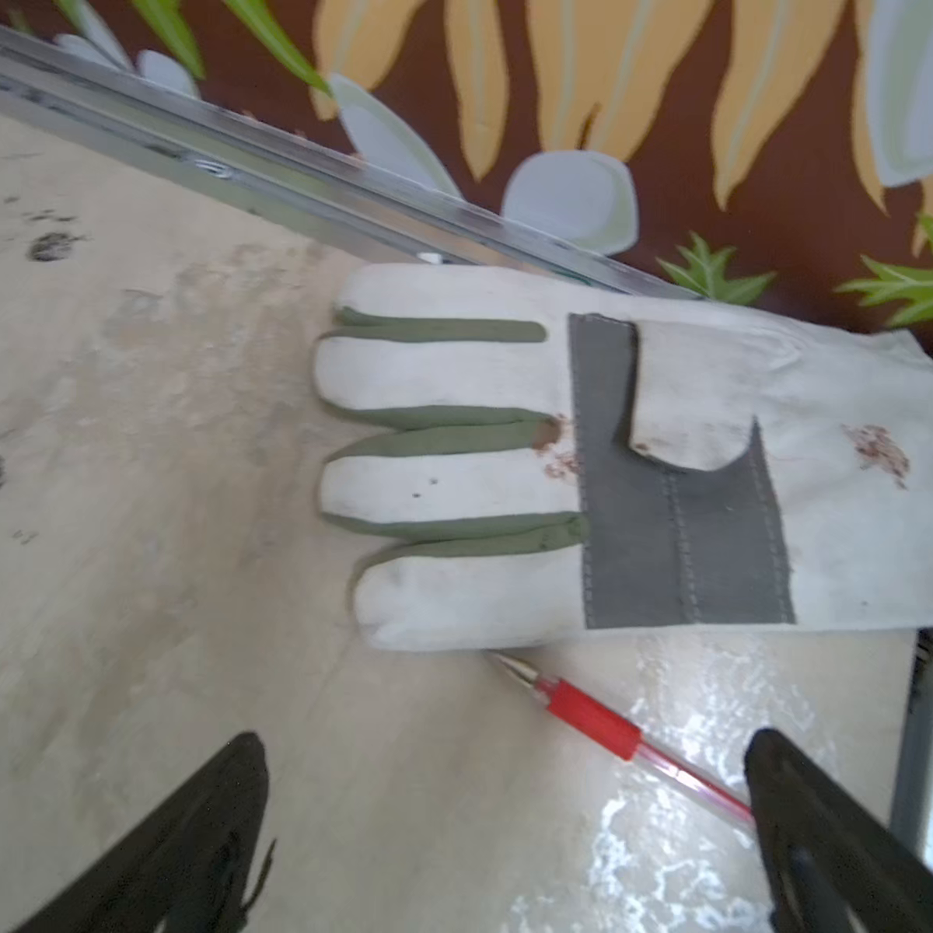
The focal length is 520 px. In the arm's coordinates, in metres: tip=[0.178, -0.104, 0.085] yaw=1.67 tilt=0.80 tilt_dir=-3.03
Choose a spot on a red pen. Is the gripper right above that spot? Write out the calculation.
Red pen: at (575, 707)
Spot straight below the gripper: (505, 720)
Gap right in the picture: about 0.022 m
Gap up in the picture: about 0.004 m
Picture right, in the arm's axes = (cos(yaw), sin(yaw)) = (cos(1.67), sin(1.67)) = (-0.099, 0.995)
Picture up, in the arm's axes = (-sin(yaw), cos(yaw)) = (-0.995, -0.099)
Move = gap right * picture right + gap up * picture up = 0.022 * (-0.099, 0.995) + 0.004 * (-0.995, -0.099) = (-0.006, 0.021) m
Goal = tip + move = (0.178, -0.104) + (-0.006, 0.021) = (0.172, -0.083) m
Length of the move = sqrt((-0.006)^2 + 0.021^2) = 0.022 m
Lined up (within 0.02 m)? 0.022 >= 0.02, so no
